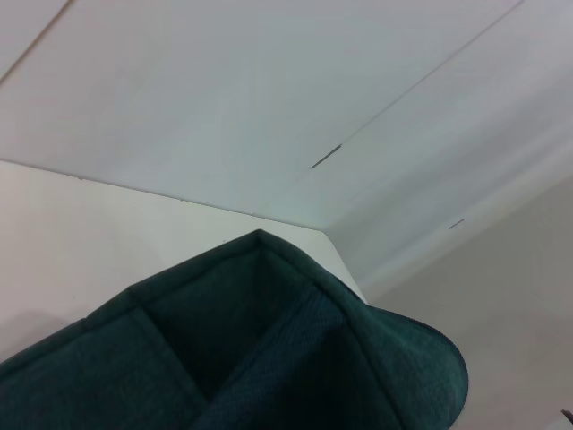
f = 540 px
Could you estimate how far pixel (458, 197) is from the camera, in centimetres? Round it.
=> ~108 centimetres
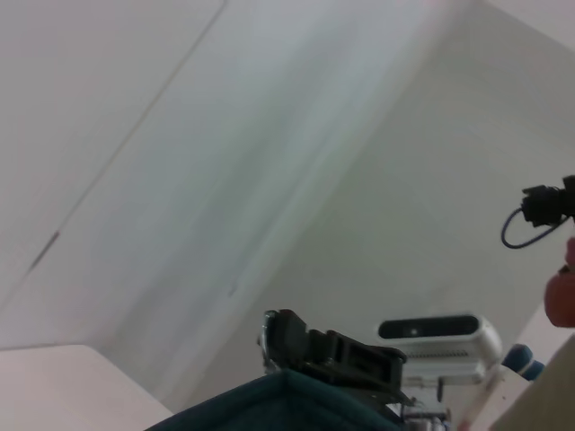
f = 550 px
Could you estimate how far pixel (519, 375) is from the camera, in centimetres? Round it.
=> ~153 centimetres
